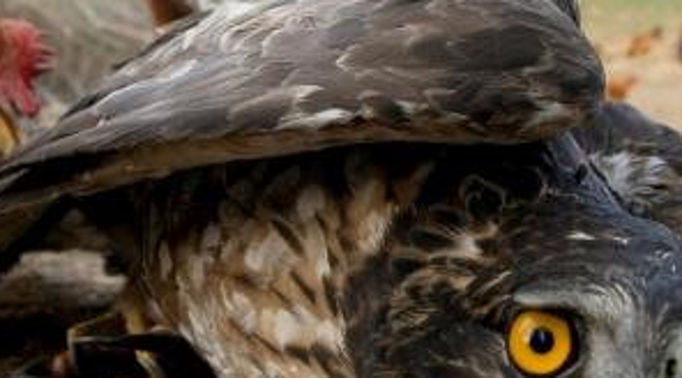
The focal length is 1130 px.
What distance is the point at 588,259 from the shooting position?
5.65 feet

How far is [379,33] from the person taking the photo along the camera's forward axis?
192cm

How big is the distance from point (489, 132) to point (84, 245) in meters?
1.48

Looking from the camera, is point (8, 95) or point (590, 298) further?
point (8, 95)

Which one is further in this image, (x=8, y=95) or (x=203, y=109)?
(x=8, y=95)

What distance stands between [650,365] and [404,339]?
0.40 meters

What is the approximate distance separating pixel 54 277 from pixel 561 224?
245 cm

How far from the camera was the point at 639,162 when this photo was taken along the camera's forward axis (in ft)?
8.78

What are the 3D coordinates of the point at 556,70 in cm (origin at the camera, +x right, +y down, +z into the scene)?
(33, -19, 182)

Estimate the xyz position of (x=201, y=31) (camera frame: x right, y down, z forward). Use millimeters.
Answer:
(-321, -364, 2588)

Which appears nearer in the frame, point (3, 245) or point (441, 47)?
point (441, 47)

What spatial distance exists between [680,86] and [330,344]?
14919 mm

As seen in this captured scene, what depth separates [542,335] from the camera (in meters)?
1.69

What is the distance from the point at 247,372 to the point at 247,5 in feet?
3.10

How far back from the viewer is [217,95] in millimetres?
1852

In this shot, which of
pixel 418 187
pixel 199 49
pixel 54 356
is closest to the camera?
pixel 418 187

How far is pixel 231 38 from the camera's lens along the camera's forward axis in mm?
2312

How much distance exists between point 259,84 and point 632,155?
118cm

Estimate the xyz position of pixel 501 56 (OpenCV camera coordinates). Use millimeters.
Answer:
(249, -208, 1812)

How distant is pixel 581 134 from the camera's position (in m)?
2.70

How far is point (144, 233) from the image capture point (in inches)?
98.3

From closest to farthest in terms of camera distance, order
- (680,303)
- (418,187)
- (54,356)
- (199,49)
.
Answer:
(680,303) → (418,187) → (199,49) → (54,356)

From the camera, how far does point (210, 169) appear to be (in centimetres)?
222
